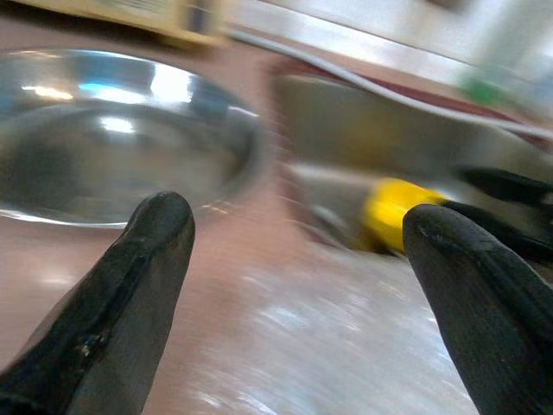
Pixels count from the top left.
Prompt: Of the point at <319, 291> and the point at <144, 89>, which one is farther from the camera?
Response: point at <144, 89>

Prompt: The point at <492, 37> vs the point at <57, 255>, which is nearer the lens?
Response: point at <57, 255>

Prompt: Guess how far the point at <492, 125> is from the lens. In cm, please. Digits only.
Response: 48.8

